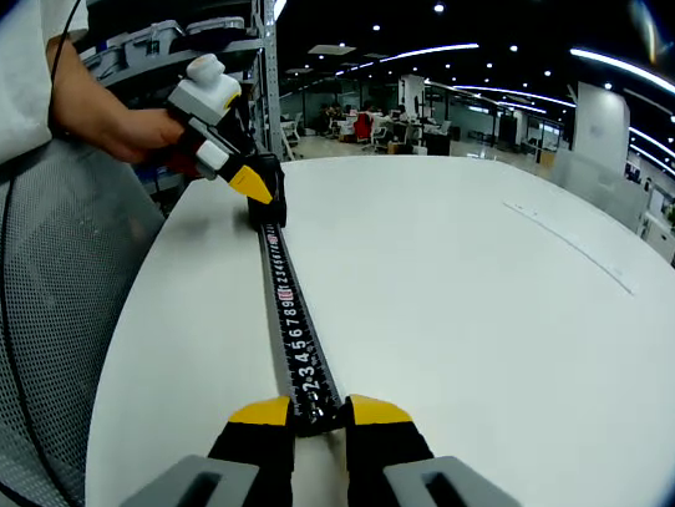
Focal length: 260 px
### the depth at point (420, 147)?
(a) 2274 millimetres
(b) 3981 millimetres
b

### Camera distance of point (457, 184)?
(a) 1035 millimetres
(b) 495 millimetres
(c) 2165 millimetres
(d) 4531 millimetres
b

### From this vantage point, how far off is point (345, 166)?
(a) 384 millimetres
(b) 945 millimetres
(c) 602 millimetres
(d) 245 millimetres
c

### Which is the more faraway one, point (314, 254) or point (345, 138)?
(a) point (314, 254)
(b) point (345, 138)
b

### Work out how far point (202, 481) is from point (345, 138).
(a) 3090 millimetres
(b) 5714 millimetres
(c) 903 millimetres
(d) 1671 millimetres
b

